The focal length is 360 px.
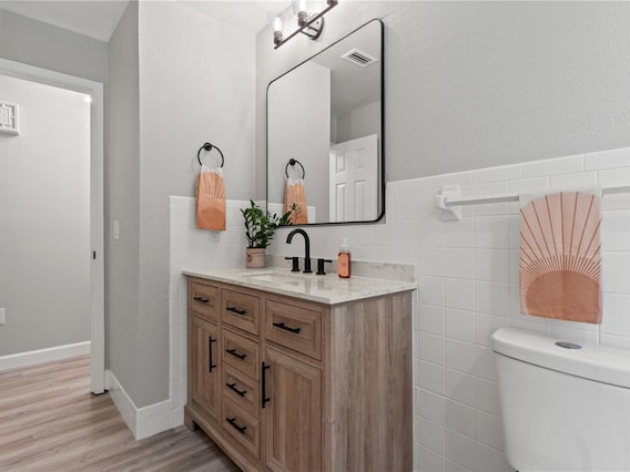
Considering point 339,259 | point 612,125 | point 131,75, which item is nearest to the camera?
point 612,125

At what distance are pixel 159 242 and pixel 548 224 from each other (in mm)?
1844

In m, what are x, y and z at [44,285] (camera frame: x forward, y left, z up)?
(3.06, 2.32, -0.43)

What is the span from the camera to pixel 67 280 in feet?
10.4

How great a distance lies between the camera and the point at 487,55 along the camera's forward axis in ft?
4.22

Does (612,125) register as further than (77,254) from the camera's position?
No

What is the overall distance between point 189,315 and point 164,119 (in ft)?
3.73

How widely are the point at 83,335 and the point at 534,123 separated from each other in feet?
12.2

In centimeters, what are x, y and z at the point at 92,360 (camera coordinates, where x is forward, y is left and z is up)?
(244, 153, -86)

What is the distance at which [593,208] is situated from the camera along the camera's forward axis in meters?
0.98

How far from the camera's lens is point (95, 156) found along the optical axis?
2436 mm

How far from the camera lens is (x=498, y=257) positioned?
1241 mm

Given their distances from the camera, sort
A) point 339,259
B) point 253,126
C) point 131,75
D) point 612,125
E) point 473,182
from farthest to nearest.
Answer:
point 253,126 > point 131,75 > point 339,259 > point 473,182 > point 612,125

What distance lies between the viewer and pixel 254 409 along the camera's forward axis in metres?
1.49

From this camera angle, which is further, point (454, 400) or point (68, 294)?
point (68, 294)

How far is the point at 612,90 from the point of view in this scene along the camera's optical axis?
3.34 feet

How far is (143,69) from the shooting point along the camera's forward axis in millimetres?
1959

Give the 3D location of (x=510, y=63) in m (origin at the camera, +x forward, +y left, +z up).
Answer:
(1.23, -0.68, 0.60)

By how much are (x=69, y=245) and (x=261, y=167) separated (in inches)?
82.0

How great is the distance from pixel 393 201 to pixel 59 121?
3164 millimetres

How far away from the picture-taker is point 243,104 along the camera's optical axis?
7.84ft

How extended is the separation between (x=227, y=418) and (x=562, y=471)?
132 centimetres
